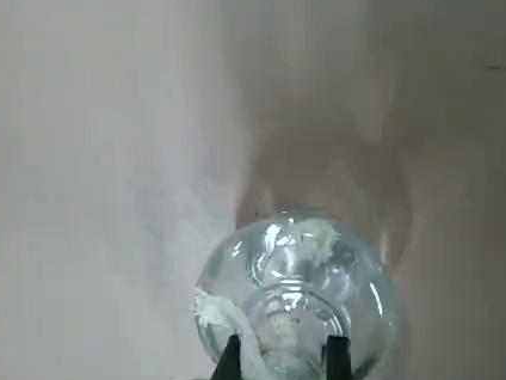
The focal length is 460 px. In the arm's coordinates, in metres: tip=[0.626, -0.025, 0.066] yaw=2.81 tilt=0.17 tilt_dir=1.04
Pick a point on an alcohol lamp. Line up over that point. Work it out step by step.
Alcohol lamp: pixel (290, 301)
Going straight down, the gripper lands at: (290, 360)
Error right in the picture: about -0.001 m
Error up in the picture: about 0.015 m
Picture right, in the arm's axes = (cos(yaw), sin(yaw)) = (cos(2.81), sin(2.81)) = (-0.946, 0.326)
Picture up, in the arm's axes = (-sin(yaw), cos(yaw)) = (-0.326, -0.946)
Move = error right * picture right + error up * picture up = -0.001 * (-0.946, 0.326) + 0.015 * (-0.326, -0.946) = (-0.004, -0.015) m
New position = tip + move = (0.626, -0.025) + (-0.004, -0.015) = (0.622, -0.040) m
Distance to move = sqrt((-0.004)^2 + (-0.015)^2) = 0.016 m
Lined up to begin with (within 0.02 m)? 0.016 < 0.02, so yes
